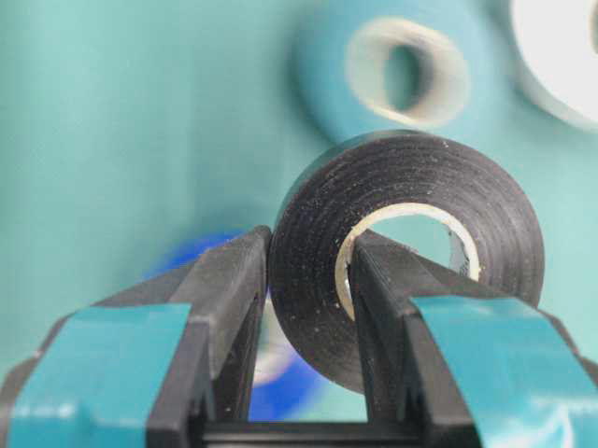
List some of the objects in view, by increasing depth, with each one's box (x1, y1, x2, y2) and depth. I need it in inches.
blue tape roll: [296, 0, 507, 145], 8.6 in
teal tape roll: [296, 0, 507, 145], 8.7 in
blue tape roll: [149, 231, 322, 421], 8.8 in
white tape roll: [510, 0, 598, 128], 9.0 in

